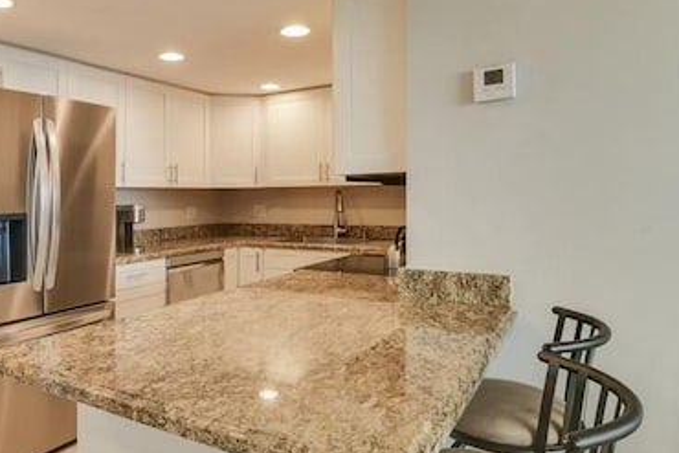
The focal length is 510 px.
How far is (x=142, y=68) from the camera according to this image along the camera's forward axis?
333cm

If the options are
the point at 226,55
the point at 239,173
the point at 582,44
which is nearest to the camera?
the point at 582,44

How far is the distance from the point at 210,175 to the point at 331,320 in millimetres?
3105

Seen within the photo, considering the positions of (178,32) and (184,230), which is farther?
(184,230)

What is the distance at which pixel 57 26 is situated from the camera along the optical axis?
2368 mm

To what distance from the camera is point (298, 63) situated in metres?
3.40

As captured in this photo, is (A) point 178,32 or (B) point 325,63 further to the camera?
(B) point 325,63

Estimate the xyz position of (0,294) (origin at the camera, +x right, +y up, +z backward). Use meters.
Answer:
(-1.58, -0.32, -2.15)

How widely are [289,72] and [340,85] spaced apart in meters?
1.77

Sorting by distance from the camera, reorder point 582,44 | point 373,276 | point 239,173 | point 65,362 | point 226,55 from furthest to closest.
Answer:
1. point 239,173
2. point 226,55
3. point 373,276
4. point 582,44
5. point 65,362

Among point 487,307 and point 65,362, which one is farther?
point 487,307

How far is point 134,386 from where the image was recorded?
918 millimetres

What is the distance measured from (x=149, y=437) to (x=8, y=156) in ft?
5.72

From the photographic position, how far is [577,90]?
1.63m

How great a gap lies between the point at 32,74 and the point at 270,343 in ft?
8.24

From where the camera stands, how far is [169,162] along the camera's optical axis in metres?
3.87

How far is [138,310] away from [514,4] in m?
2.75

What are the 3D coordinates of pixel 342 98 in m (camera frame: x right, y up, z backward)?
(0.00, 0.51, -2.02)

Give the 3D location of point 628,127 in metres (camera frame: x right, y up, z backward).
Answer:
(0.79, 0.28, -1.58)

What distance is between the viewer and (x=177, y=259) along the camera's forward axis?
3635mm

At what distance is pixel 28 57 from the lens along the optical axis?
2.70 meters

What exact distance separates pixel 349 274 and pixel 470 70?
1064 millimetres

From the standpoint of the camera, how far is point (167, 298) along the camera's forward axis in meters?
3.54
